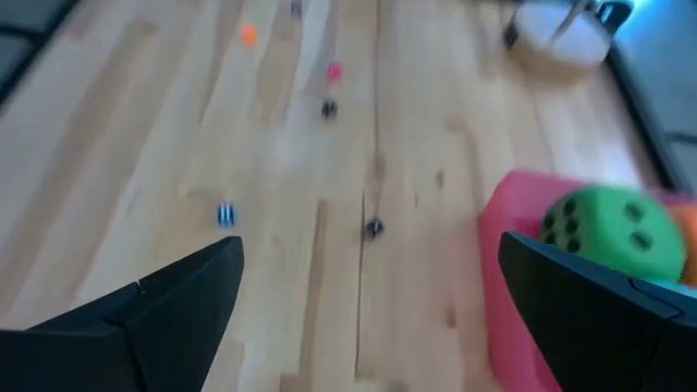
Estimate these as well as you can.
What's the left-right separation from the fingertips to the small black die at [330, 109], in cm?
About 2.9 cm left, I think.

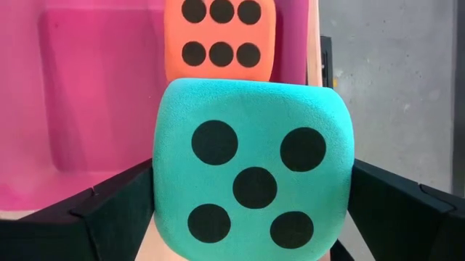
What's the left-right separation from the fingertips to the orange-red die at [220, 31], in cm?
About 1.8 cm left, I think.

